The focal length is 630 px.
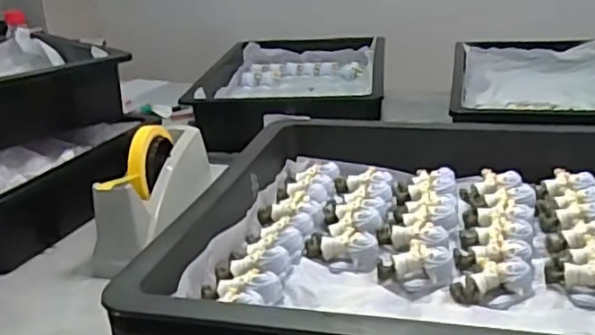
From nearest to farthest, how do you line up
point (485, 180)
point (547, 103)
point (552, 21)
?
point (485, 180) → point (547, 103) → point (552, 21)

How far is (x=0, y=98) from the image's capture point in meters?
0.815

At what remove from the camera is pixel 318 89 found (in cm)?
119.4

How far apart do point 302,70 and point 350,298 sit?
82.4cm

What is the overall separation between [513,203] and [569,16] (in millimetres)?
2054

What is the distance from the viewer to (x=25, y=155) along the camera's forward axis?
83.2 centimetres

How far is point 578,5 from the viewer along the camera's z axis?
2362 millimetres

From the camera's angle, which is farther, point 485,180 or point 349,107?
point 349,107

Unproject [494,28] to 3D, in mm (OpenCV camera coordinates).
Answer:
(757, -536, 2418)

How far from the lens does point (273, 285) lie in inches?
19.17

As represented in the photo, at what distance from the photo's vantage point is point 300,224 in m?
0.580

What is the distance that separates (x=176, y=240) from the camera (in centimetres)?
48.3

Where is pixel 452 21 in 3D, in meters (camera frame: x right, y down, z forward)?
(0.597, -0.562, 2.410)

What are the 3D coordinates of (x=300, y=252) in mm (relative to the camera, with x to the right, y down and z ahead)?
(3, 74, 551)

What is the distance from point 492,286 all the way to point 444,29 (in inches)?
81.20

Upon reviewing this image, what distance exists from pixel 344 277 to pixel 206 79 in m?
0.646

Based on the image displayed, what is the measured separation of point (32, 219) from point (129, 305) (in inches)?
14.26

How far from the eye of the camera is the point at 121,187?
2.113 feet

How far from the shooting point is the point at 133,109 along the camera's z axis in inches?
46.55

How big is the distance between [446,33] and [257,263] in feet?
6.827

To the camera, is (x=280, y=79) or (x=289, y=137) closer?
(x=289, y=137)

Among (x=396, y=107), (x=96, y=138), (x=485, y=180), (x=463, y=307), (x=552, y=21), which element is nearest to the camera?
(x=463, y=307)

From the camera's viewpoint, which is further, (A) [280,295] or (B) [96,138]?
(B) [96,138]
